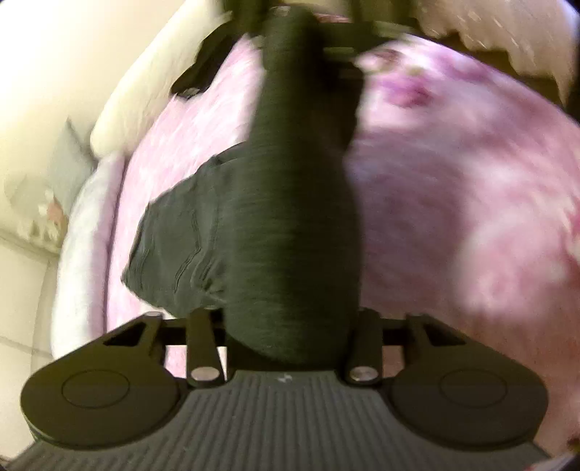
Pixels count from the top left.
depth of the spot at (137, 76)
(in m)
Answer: Roughly 0.692 metres from the viewpoint.
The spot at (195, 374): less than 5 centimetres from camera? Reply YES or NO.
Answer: NO
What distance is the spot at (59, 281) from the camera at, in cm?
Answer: The spot at (59, 281) sits about 66.2 centimetres away.
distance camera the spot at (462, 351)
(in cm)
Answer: The camera is 6.4 centimetres from the spot at (462, 351).
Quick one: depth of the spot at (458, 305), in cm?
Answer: Its depth is about 13.1 centimetres.
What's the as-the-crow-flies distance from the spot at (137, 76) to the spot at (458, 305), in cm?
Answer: Approximately 102.9 centimetres.
